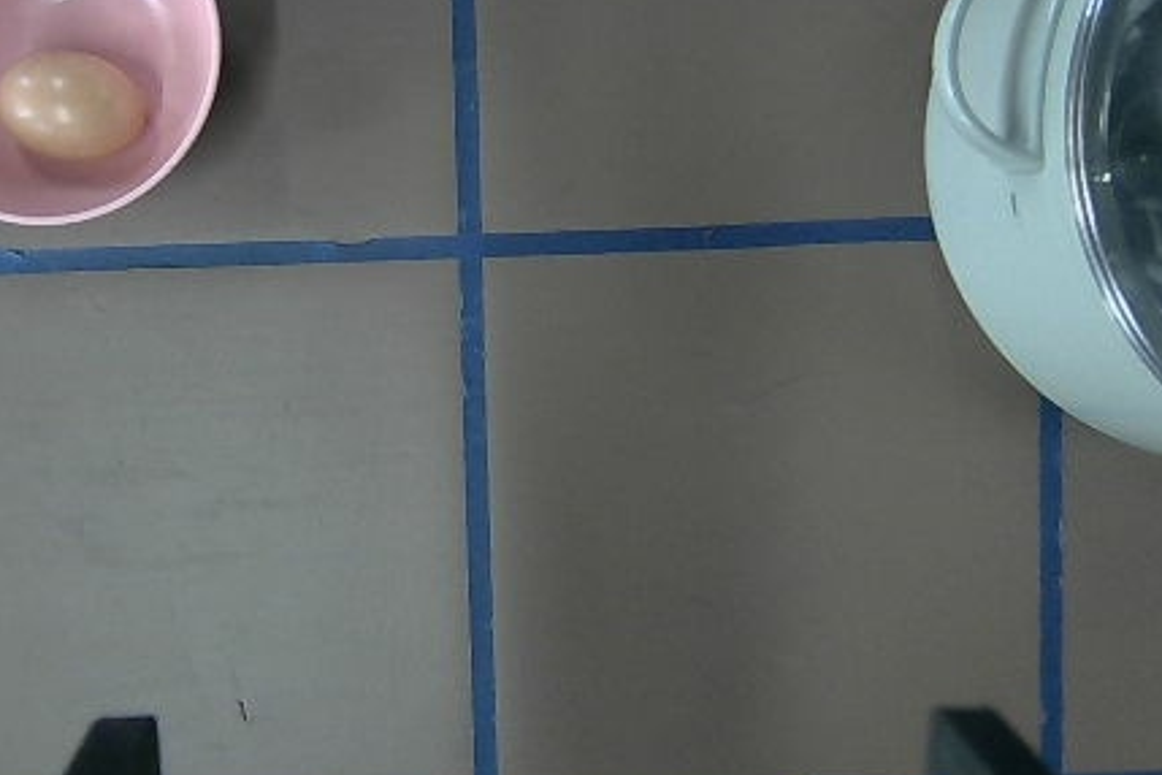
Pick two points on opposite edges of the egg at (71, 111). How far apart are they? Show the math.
Physical size ≈ 4.5 cm
Opposite edges: (71, 52), (71, 166)
Apparent size = 166 - 52 = 114 px
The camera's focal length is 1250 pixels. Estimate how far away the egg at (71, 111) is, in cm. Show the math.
Depth = focal length × physical size / apparent size = 1250 × 4.5 / 114 = 49.3 cm
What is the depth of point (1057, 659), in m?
0.53
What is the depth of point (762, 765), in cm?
53.1
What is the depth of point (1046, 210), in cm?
40.3
